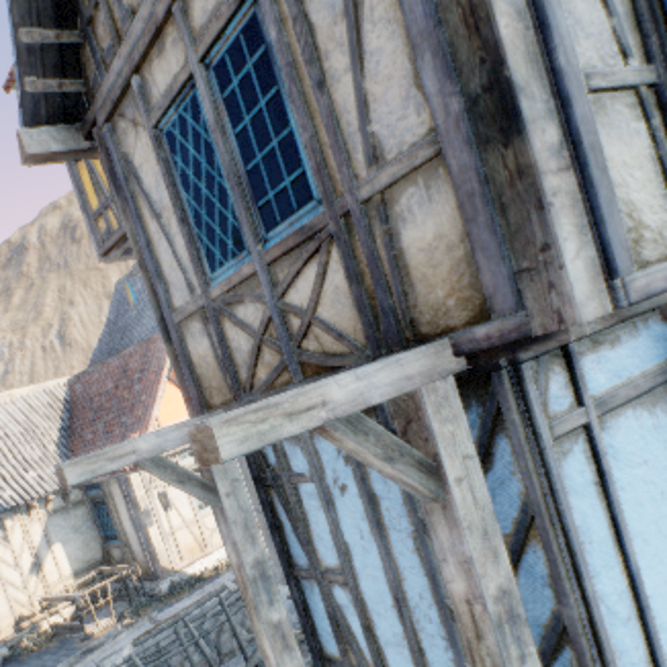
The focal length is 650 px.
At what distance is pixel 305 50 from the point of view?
13.2 feet

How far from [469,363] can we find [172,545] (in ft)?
46.3

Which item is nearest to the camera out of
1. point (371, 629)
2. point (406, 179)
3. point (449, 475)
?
point (449, 475)

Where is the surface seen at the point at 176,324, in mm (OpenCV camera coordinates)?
(-1450, -65, 5968)

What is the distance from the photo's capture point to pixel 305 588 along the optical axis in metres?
5.72

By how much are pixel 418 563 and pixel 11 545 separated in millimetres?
13862

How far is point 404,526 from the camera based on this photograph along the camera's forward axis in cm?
455

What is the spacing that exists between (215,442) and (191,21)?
3.37m

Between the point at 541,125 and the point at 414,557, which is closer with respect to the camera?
the point at 541,125

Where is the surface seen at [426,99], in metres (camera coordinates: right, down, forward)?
(0.41, -1.09, 3.52)

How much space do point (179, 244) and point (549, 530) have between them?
3.68m

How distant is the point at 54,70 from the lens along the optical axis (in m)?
6.17

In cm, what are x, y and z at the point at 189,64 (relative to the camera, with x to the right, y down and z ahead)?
(-105, -184, 490)

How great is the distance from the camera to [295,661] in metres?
5.44

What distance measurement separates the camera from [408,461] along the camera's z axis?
3.35 m

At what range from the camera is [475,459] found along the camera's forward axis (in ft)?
11.7

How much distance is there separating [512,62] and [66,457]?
16713 mm

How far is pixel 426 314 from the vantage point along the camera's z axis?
377cm

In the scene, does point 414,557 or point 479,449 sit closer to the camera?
point 479,449

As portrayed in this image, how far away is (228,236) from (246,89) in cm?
101

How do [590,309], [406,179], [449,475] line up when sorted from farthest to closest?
[406,179]
[449,475]
[590,309]

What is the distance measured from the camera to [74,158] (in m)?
6.64

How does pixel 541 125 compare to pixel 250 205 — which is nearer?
pixel 541 125
